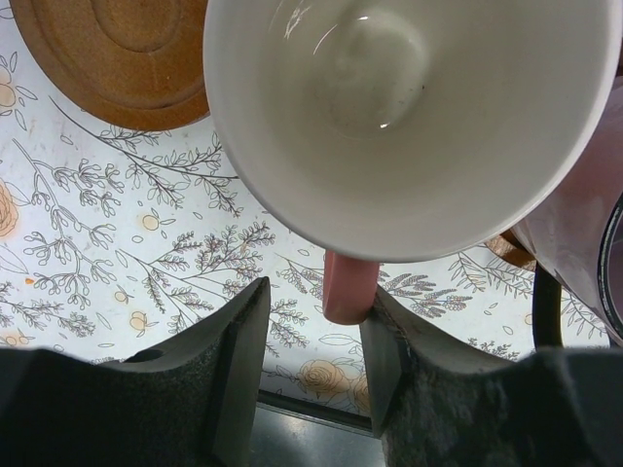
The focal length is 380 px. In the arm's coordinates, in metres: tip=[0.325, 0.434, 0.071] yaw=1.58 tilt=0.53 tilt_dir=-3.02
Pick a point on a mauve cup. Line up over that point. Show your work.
Mauve cup: pixel (584, 195)
Where the gripper would land: (322, 234)
Offset right in the picture ~ 0.082 m
Offset up in the picture ~ 0.042 m
Picture right, in the arm's axes = (cos(yaw), sin(yaw)) = (cos(1.58), sin(1.58)) = (-0.009, 1.000)
Picture up, in the arm's axes = (-sin(yaw), cos(yaw)) = (-1.000, -0.009)
Move = offset right * picture right + offset up * picture up = 0.082 * (-0.009, 1.000) + 0.042 * (-1.000, -0.009) = (-0.043, 0.082) m
Goal = tip + move = (0.325, 0.434) + (-0.043, 0.082) = (0.282, 0.516) m
Length of the move = sqrt((-0.043)**2 + 0.082**2) = 0.093 m
Lined up before moving (within 0.02 m)? 0.093 >= 0.02, so no
